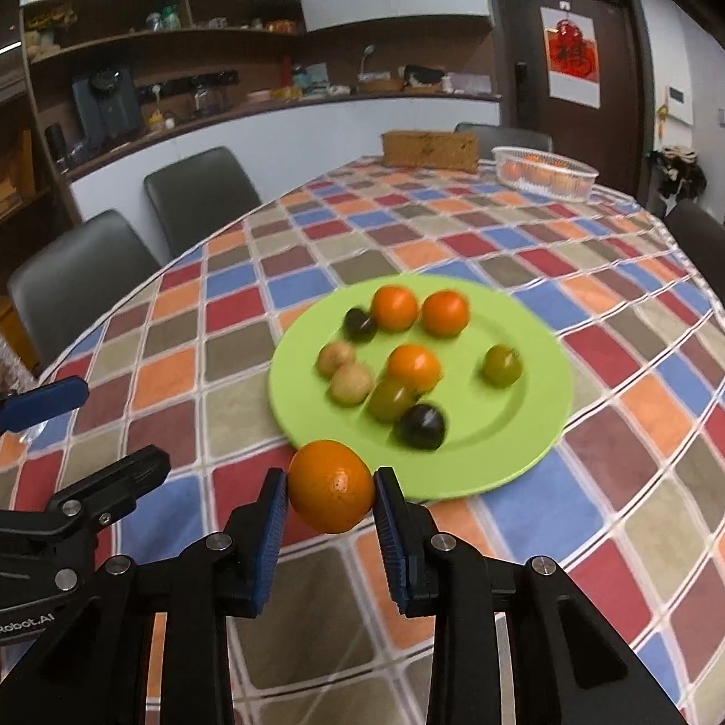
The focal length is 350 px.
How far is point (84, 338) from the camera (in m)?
0.388
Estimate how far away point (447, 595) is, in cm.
6.0
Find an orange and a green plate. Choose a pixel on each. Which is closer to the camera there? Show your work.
Orange: pixel (332, 484), depth ≈ 11.0 cm
Green plate: pixel (542, 441), depth ≈ 17.3 cm
Comparison: 11.0 < 17.3
Closer: orange
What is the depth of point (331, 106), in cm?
142.4
